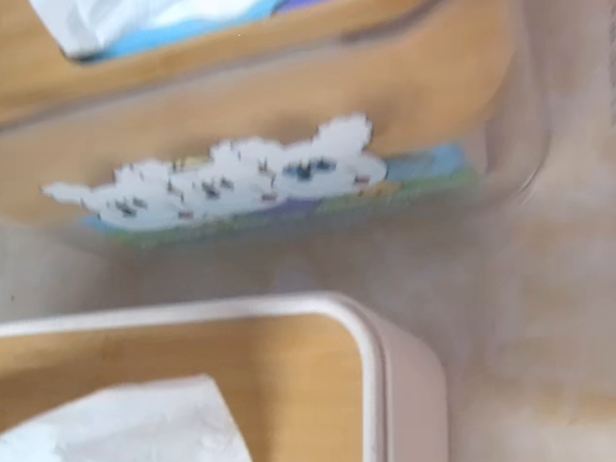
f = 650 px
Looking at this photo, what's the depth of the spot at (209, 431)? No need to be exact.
15 cm
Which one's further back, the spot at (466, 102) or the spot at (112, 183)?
The spot at (112, 183)
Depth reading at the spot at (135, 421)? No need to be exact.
15 cm
